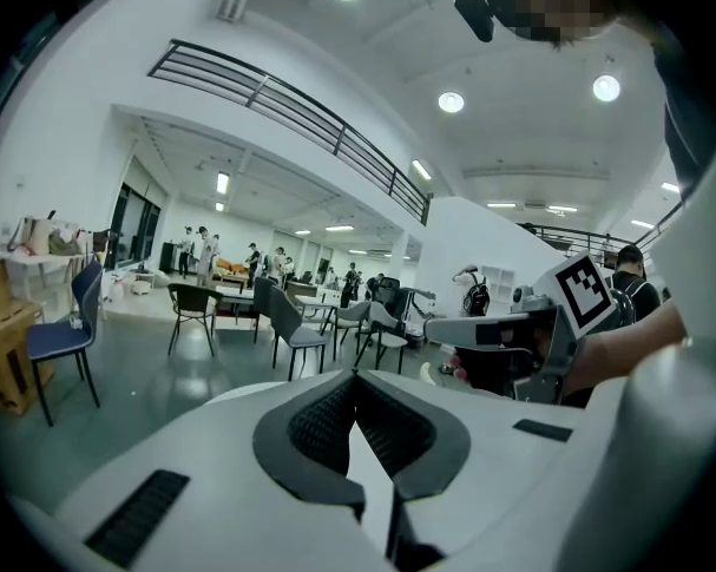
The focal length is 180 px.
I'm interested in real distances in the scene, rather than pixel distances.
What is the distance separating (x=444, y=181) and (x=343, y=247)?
426.9 centimetres

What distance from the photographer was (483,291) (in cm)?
218.9

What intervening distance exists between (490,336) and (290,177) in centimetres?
386.9

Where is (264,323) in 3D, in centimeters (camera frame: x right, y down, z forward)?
(-150.6, 62.1, 265.5)

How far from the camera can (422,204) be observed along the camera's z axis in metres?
4.86

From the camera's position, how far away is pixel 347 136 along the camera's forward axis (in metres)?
2.74

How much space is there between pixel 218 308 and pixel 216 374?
137.9cm

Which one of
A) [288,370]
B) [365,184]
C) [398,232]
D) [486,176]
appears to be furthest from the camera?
[486,176]

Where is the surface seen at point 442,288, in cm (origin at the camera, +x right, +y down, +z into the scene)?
(207.8, 6.4, 413.6)

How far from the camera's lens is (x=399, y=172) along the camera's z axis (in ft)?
12.67

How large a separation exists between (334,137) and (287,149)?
1.08 metres

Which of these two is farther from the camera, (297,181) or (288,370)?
(297,181)

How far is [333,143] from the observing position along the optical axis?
2660mm

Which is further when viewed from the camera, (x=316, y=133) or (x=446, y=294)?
(x=446, y=294)

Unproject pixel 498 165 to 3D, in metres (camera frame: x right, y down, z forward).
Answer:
(4.895, -4.116, 4.502)

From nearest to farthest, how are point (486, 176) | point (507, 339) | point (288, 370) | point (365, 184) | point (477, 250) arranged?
point (507, 339) → point (288, 370) → point (365, 184) → point (477, 250) → point (486, 176)

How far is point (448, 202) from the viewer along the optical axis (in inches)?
170.61

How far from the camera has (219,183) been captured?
2.73m

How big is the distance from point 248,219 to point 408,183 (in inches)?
205.92

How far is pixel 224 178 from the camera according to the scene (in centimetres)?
254.2

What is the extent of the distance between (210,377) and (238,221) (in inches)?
230.80

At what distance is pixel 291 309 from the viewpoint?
1.27 metres

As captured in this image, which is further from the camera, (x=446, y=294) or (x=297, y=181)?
(x=446, y=294)
